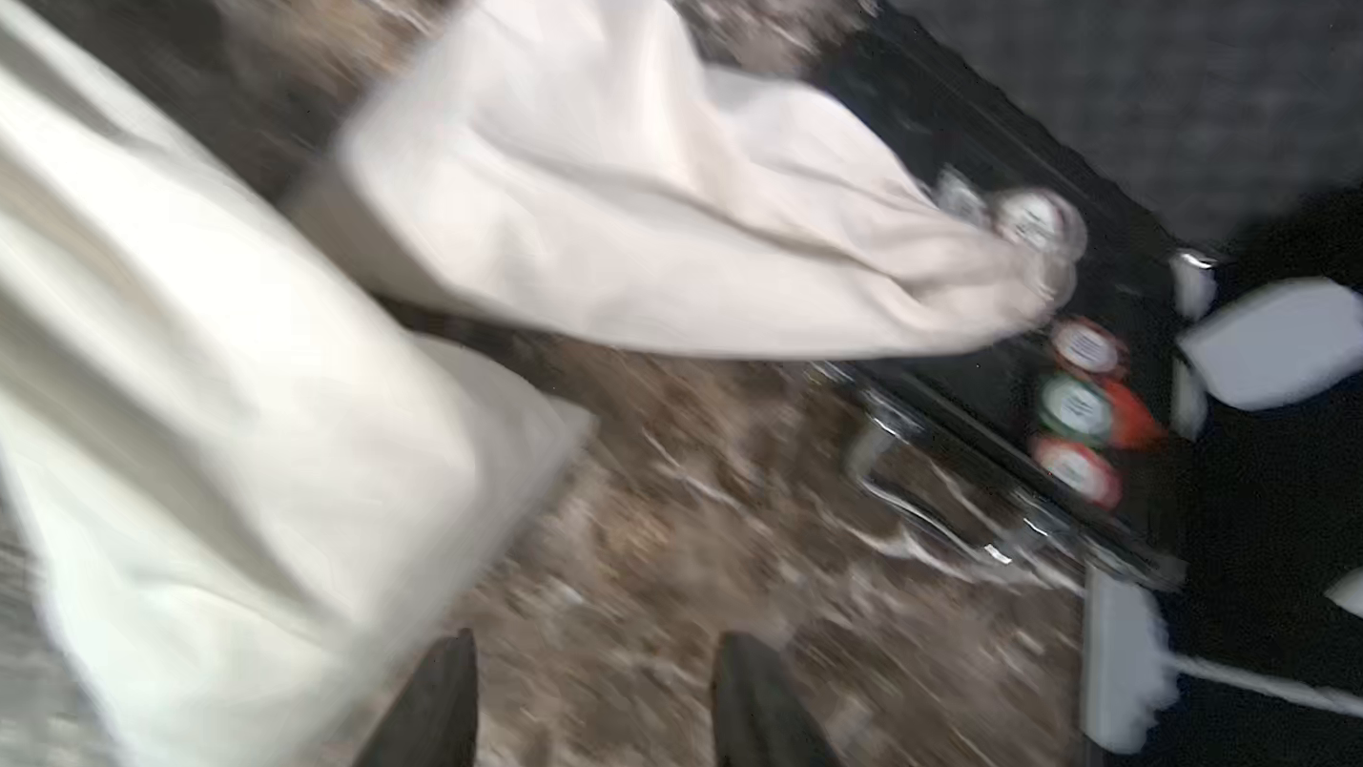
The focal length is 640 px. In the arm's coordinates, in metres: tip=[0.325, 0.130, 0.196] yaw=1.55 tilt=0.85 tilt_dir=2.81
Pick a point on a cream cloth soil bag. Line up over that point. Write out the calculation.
Cream cloth soil bag: pixel (268, 469)
Where the gripper would land: (442, 574)
Error right in the picture ≈ -0.059 m
Error up in the picture ≈ 0.030 m
Picture right, in the arm's axes = (cos(yaw), sin(yaw)) = (cos(1.55), sin(1.55)) = (0.021, 1.000)
Picture up, in the arm's axes = (-sin(yaw), cos(yaw)) = (-1.000, 0.021)
Move = error right × picture right + error up × picture up = -0.059 × (0.021, 1.000) + 0.030 × (-1.000, 0.021) = (-0.031, -0.058) m
Target = tip + move = (0.325, 0.130) + (-0.031, -0.058) = (0.294, 0.072) m
Length of the move = √((-0.031)² + (-0.058)²) = 0.066 m
Lined up already (within 0.02 m)? 0.066 ≥ 0.02, so no
